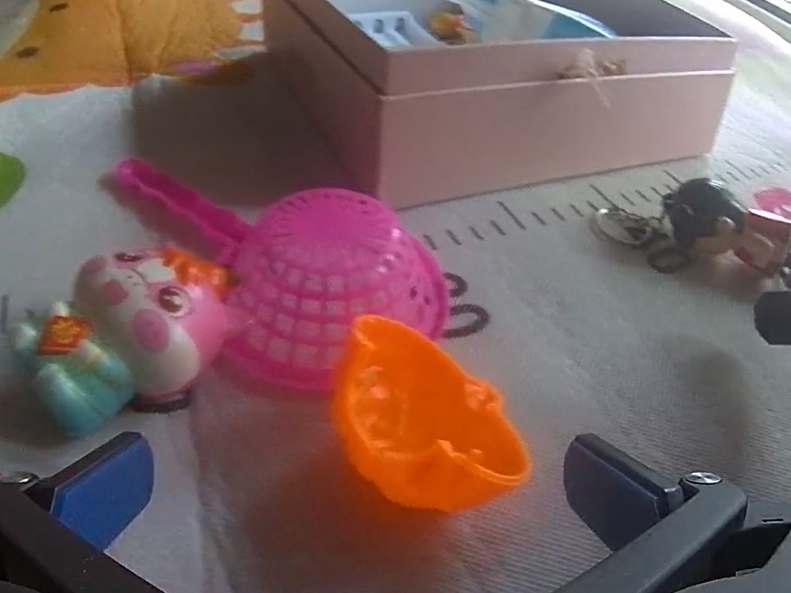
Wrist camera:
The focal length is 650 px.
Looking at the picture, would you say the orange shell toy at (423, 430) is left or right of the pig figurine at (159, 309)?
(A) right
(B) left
A

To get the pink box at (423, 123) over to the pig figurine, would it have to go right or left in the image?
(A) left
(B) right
A

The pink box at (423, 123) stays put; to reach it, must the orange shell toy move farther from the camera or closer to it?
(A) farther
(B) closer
A

